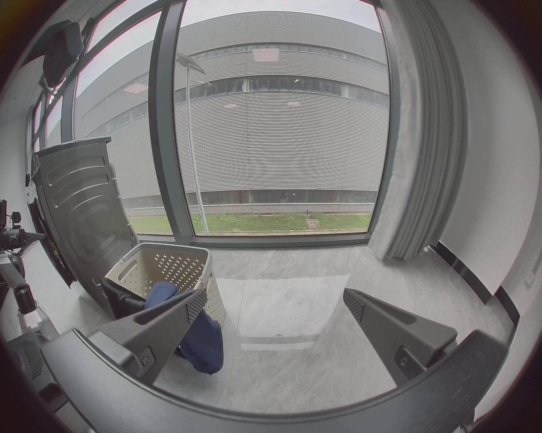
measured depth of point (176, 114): 70.9 cm.
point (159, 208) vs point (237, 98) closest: Point (237, 98).
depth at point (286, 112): 74.0 cm.
